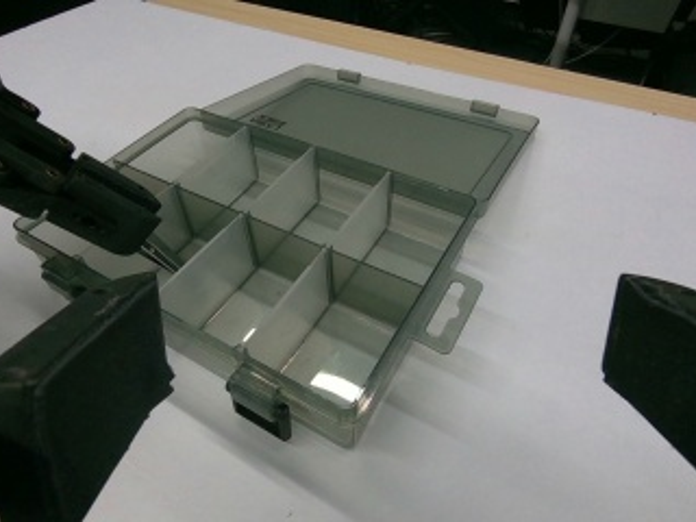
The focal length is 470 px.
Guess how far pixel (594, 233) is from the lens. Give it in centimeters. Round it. The depth is 27cm.
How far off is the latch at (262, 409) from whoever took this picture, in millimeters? Depth: 181mm.
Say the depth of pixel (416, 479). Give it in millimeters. That's 186mm.
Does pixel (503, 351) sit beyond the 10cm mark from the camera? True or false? True
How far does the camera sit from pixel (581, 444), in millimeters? Roughly 194mm from the viewpoint.
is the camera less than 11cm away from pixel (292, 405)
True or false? False
